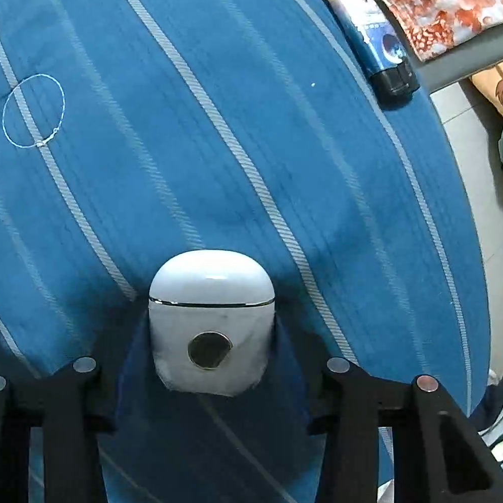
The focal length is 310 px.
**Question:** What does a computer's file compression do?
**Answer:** Makes files take up less space

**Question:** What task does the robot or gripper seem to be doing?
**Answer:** It seems to be lining up to pick up the small white case.

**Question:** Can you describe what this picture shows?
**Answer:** A black gripper is positioned around a small white case on a blue striped cloth, with a thin white loop to the left and a dark blue tube near the top right.

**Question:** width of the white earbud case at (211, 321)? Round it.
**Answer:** 4 cm

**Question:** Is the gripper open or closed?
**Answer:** The gripper is open, with its two fingers apart.

